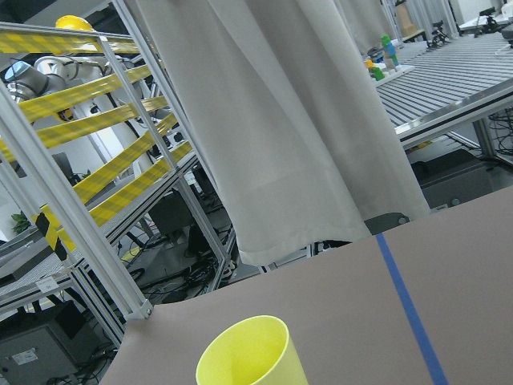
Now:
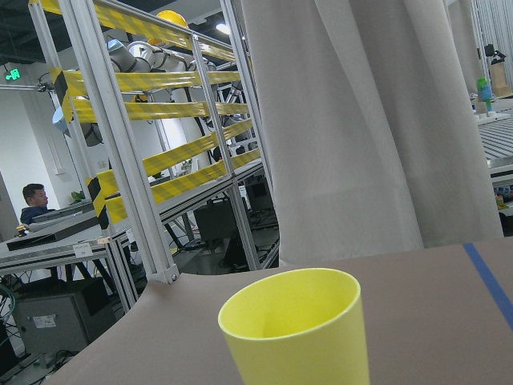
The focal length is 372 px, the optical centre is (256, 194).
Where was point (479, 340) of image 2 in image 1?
[385, 327]
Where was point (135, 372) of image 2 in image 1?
out of view
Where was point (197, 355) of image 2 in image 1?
[186, 384]
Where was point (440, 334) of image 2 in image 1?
[360, 326]
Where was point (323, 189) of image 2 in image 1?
[263, 180]
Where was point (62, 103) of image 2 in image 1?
out of view
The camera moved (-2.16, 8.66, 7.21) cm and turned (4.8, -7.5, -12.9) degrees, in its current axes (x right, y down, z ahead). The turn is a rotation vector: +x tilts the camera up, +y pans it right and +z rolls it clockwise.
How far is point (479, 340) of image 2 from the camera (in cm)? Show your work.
Match in image 1: (385, 327)
Lens distortion: small
With the camera's turn undone = (385, 327) rotated by (-4.8, 7.5, 12.9) degrees = (408, 405)
Disparity in x = 408 − 479 = -71 px
Pixels from centre = 408 − 256 = 152 px
Depth = (focal length × move right − pixels from centre × move ahead) ÷ disparity = (372 × (-2.16) − 152 × 7.21) ÷ (-71) = (-803.52 − 1095.92) ÷ (-71) = -1899.44 ÷ (-71) = 26.8 cm
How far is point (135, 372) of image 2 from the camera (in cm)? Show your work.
Match in image 1: out of view, so can't triangulate
Estimated depth ≈ 35.2 cm
